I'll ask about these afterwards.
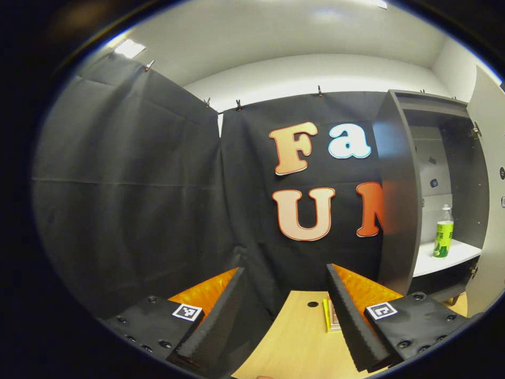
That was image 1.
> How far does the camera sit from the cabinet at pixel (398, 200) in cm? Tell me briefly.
41.8 cm.
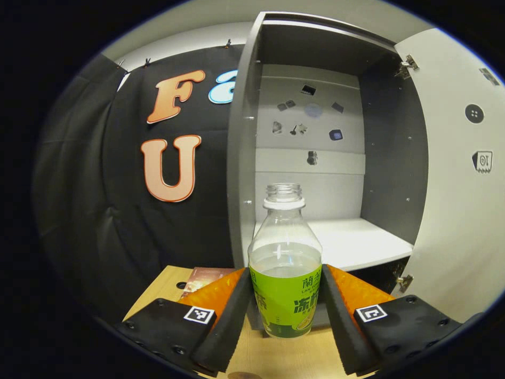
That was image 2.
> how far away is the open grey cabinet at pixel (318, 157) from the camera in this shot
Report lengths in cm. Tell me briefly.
Maybe 47.8 cm.
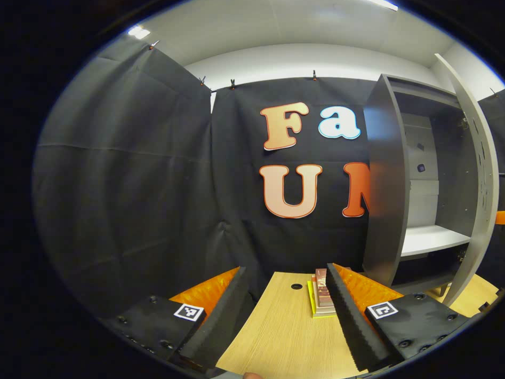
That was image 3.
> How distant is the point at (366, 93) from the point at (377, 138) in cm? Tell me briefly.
Roughly 53.8 cm in a straight line.
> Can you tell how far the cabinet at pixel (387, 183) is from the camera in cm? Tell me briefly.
42.6 cm, roughly.
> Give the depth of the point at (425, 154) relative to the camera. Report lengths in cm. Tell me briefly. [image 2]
21.0 cm or so.
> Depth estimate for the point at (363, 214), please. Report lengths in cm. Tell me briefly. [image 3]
Estimated at 73.1 cm.
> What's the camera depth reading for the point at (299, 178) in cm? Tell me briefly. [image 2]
Roughly 49.1 cm from the viewpoint.
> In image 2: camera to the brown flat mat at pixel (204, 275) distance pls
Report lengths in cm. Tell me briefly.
I'd say 50.2 cm.
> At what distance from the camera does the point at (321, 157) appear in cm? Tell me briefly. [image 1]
I'd say 83.7 cm.
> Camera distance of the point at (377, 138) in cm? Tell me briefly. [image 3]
The camera is 47.8 cm from the point at (377, 138).
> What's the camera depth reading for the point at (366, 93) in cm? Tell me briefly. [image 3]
The point at (366, 93) sits about 69.8 cm away.
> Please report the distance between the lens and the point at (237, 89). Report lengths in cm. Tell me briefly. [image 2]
Somewhere near 19.5 cm.
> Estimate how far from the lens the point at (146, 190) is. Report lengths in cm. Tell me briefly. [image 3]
About 55.8 cm from the camera.
